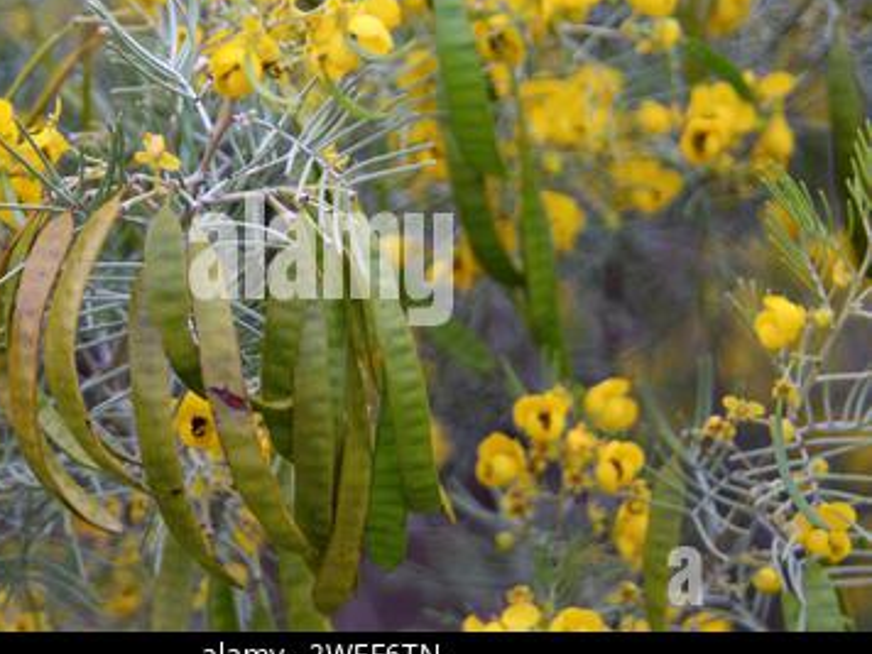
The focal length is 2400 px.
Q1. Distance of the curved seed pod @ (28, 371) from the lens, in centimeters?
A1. 49.7 centimeters from the camera.

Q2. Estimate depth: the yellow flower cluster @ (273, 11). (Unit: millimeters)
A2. The yellow flower cluster @ (273, 11) sits about 528 millimeters away.

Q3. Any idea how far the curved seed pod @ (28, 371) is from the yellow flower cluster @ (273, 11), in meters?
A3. approx 0.098 meters

